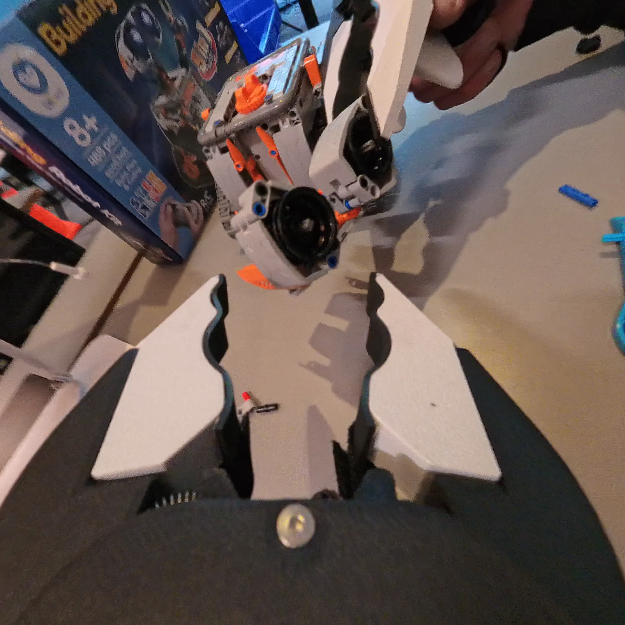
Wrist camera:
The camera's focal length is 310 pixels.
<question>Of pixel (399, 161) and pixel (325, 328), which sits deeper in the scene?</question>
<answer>pixel (399, 161)</answer>
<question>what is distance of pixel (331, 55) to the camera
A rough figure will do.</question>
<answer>about 20 cm</answer>
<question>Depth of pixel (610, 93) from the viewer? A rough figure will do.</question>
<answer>about 24 cm</answer>
